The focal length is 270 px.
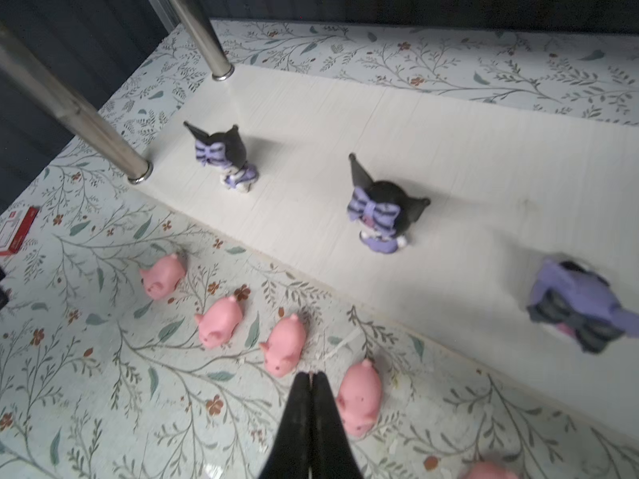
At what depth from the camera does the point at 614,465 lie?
0.18 m

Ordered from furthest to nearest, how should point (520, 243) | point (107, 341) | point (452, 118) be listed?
point (107, 341) > point (452, 118) > point (520, 243)

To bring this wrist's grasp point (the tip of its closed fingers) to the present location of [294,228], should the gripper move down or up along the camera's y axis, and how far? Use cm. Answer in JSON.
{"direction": "up", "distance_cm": 5.7}

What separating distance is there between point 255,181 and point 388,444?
0.23 m

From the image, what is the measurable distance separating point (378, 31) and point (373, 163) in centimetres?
30.6

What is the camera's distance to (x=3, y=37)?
6.80 inches

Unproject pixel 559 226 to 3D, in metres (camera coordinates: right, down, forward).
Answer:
(0.158, -0.008, 0.183)

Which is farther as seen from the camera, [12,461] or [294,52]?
[294,52]

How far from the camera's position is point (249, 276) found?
0.29 meters

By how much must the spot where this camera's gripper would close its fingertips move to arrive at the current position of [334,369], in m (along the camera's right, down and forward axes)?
(0.016, 0.056, 0.138)

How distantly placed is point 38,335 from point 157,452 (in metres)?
0.21

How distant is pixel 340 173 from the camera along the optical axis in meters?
0.24

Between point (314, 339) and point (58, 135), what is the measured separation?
63.4 centimetres

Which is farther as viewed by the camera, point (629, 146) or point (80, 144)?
point (80, 144)

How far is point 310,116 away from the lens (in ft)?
0.90

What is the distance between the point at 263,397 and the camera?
0.23 m

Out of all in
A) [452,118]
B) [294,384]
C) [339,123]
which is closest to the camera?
[294,384]

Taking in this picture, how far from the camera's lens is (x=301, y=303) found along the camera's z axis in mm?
263

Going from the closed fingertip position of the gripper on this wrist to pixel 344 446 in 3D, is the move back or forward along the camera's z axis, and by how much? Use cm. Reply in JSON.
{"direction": "back", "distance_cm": 3.0}

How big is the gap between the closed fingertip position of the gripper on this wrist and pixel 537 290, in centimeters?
13.0

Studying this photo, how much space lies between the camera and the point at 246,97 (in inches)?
12.13

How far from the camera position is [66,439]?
0.826 ft

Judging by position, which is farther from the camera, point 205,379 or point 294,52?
point 294,52

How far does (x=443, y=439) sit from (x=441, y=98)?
263 mm

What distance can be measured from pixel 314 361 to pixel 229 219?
140mm

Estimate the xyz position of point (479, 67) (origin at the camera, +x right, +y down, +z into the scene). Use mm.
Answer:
(203, -205, 343)

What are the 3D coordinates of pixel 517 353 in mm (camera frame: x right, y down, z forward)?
(113, 61, 159)
